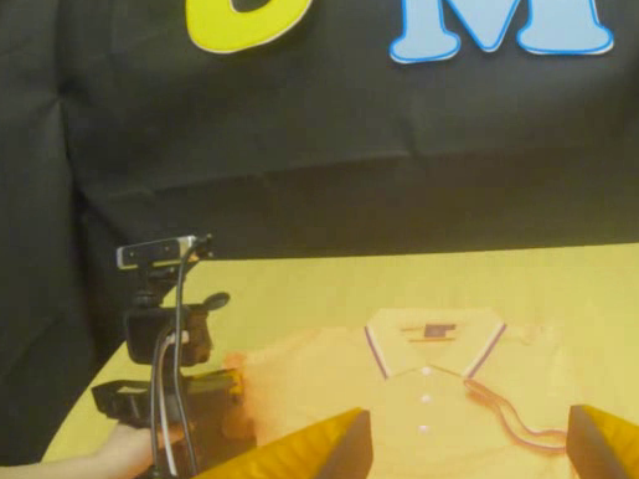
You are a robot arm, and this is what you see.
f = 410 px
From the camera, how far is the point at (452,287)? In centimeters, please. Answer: Around 56.7 centimeters.
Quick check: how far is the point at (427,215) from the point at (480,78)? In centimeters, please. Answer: Around 27.6 centimeters.
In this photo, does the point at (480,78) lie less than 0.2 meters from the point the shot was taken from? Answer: No.
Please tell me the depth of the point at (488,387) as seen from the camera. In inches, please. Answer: Around 14.1 inches.
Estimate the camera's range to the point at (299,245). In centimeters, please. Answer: Around 78.3 centimeters.
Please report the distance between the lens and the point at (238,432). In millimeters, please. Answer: Around 404 millimeters.
